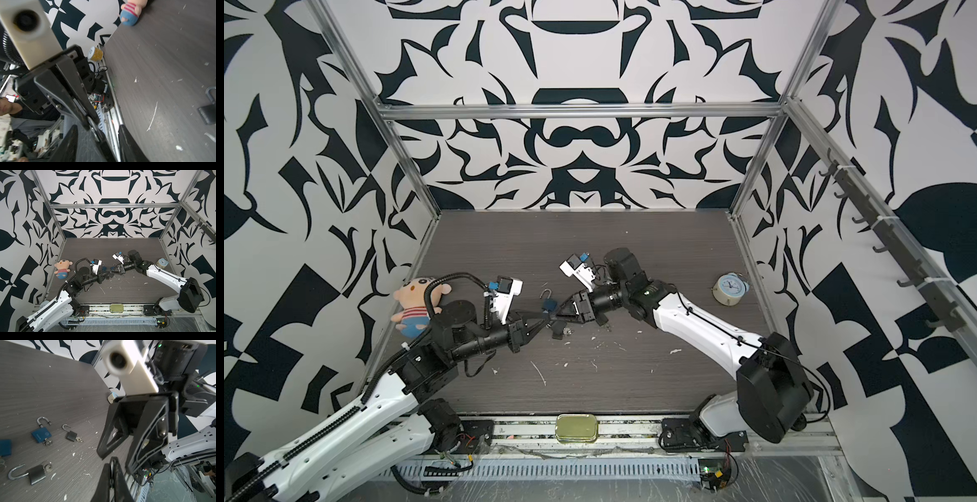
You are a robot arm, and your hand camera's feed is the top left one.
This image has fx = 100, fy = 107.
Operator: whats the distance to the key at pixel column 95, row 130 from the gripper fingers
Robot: 12 millimeters
